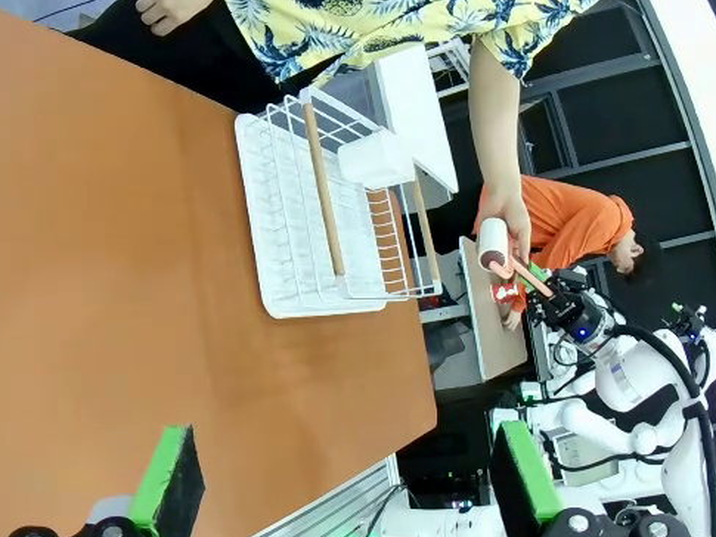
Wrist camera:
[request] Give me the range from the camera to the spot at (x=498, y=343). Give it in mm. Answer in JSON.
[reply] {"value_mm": 2282}
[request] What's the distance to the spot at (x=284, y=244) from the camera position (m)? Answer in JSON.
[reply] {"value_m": 0.820}
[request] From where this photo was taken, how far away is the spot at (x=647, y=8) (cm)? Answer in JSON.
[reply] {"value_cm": 346.6}
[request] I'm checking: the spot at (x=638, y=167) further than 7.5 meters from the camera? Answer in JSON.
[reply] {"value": false}
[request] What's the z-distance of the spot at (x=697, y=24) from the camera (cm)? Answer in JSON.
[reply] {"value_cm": 321.1}
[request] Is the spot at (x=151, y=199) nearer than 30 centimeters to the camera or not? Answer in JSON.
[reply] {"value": false}
